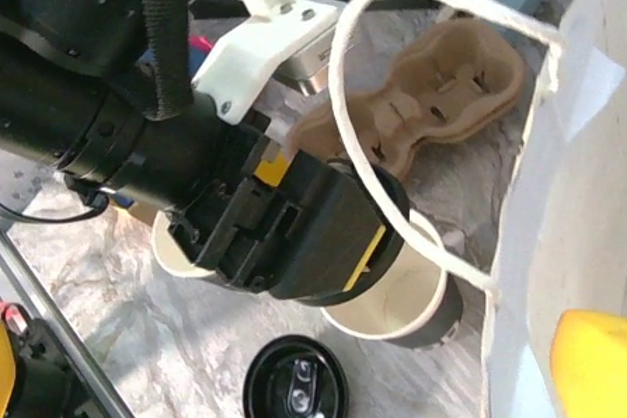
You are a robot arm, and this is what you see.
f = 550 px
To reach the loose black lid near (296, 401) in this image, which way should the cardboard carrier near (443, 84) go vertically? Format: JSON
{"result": "down"}
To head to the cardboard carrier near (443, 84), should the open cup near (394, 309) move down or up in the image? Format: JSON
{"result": "up"}
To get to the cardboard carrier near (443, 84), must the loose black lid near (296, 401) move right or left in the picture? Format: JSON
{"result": "right"}
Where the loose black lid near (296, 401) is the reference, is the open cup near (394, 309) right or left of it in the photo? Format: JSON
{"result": "right"}
